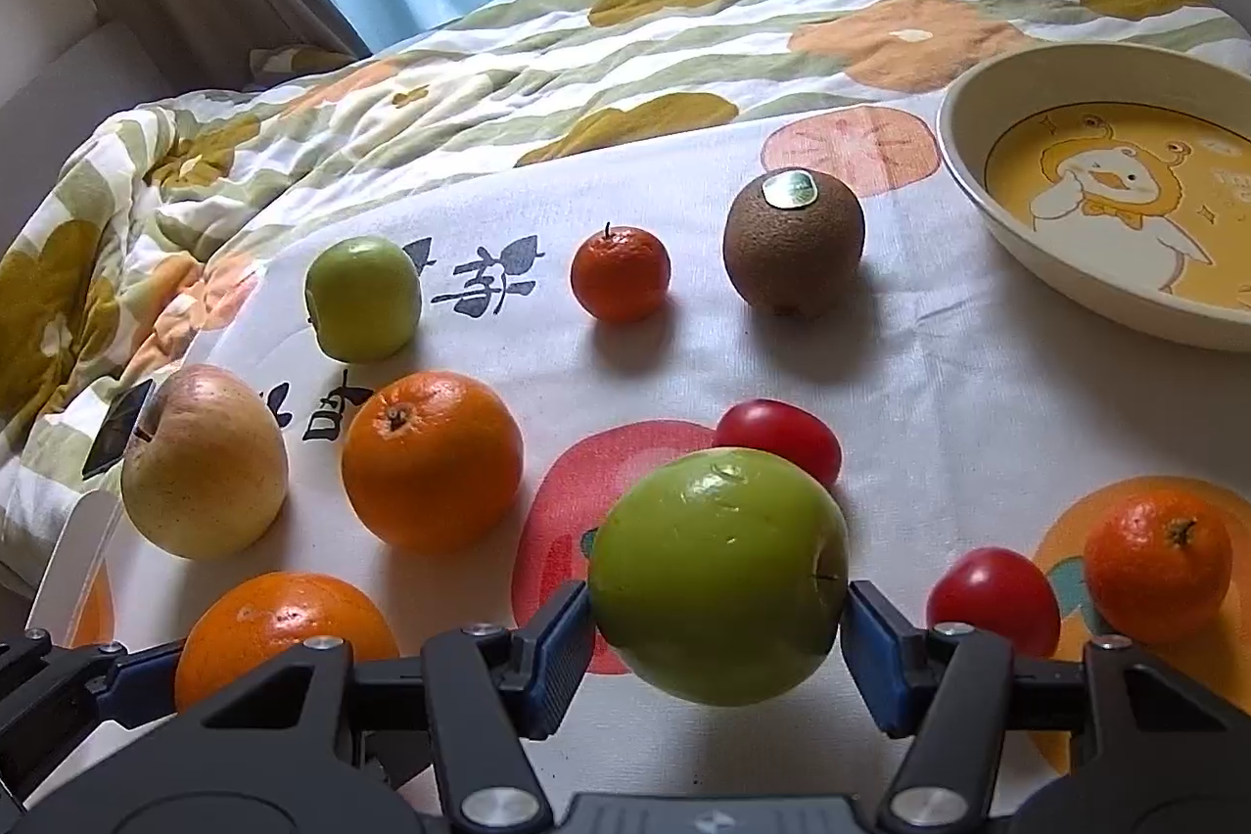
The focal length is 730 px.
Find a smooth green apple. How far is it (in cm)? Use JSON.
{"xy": [719, 576], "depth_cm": 11.8}
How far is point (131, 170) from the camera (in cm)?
76.9
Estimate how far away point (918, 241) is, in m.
0.266
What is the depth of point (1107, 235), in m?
0.240
